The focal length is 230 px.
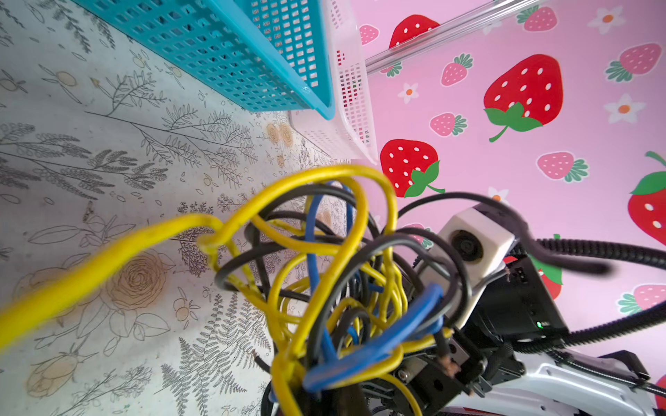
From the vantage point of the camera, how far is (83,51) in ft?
0.511

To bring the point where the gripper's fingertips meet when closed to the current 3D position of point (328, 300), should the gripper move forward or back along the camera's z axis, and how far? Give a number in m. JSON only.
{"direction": "back", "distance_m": 0.019}

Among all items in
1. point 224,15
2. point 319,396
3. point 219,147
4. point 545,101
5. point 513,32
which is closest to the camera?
point 319,396

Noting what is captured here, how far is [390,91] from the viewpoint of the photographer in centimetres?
76.0

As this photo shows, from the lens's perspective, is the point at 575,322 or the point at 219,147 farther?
the point at 575,322

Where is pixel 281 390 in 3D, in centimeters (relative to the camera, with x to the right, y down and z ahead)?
(-1.1, 4.4, 6.4)

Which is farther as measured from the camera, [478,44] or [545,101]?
[478,44]

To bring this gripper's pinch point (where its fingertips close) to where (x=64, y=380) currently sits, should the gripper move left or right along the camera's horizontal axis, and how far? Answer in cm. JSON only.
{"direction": "left", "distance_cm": 14.1}

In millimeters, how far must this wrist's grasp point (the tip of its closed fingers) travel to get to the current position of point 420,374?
124

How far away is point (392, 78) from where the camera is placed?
0.759 m

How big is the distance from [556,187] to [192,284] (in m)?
0.788

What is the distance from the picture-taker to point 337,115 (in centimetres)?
33.4

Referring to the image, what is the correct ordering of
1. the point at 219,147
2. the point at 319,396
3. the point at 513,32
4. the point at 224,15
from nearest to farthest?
the point at 319,396 → the point at 224,15 → the point at 219,147 → the point at 513,32

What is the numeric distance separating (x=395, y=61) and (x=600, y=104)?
512 millimetres

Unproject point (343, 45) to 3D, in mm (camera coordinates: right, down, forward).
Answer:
(51, -408, 587)

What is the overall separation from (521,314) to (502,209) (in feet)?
0.342

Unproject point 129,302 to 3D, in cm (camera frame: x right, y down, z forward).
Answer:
(-13.2, 5.3, 15.9)

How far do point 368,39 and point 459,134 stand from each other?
37.7 cm

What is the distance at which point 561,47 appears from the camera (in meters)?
0.582

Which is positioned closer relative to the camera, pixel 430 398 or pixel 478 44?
pixel 430 398

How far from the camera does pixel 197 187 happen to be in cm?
21.9

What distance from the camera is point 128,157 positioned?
0.561 feet

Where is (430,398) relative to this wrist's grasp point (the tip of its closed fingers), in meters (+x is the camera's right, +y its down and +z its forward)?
(0.080, 0.073, 0.077)

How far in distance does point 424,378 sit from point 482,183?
24.43 inches

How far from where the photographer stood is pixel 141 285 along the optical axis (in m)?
0.167

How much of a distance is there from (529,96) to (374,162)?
47.1 cm

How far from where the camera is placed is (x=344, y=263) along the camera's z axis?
0.077 meters
